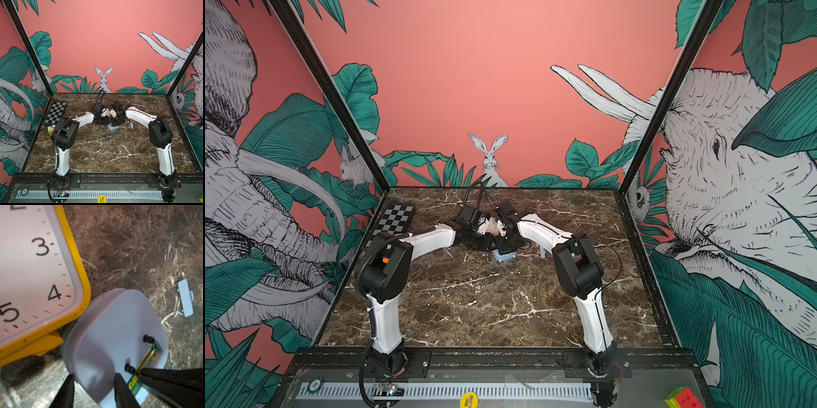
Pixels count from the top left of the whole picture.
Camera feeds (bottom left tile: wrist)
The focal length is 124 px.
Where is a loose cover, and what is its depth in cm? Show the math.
Location: (185, 300)
Edges: (182, 279), (190, 315)
Size in pixels = sqrt((190 - 182)**2 + (315 - 279)**2) = 37 px
Physical size ~ 6.1 cm
Distance = focal length * physical size / size in pixels = 124 * 6.1 / 37 = 20.4 cm
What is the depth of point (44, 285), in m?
0.082
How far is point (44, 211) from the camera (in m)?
0.080
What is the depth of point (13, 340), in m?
0.065
